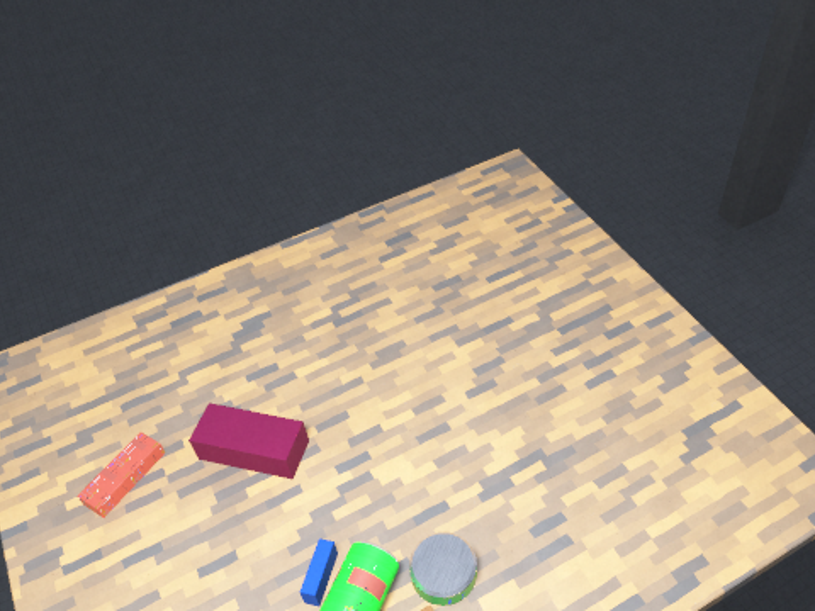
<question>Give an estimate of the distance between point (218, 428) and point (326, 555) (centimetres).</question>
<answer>25</answer>
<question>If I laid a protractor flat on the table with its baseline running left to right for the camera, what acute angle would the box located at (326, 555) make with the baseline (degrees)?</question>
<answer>75</answer>
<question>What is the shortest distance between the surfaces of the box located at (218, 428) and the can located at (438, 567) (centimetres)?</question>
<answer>21</answer>
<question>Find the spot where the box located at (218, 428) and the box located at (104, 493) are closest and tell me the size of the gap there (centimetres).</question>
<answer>5</answer>
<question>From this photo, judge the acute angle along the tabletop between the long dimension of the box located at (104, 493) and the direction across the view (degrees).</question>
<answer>57</answer>
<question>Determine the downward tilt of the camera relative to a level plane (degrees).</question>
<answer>48</answer>
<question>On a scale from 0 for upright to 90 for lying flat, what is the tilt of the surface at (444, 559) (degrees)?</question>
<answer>90</answer>
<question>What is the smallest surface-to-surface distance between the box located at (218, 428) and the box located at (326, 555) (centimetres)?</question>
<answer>12</answer>
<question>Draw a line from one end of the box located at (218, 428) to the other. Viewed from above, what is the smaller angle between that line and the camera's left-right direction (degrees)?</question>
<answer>16</answer>
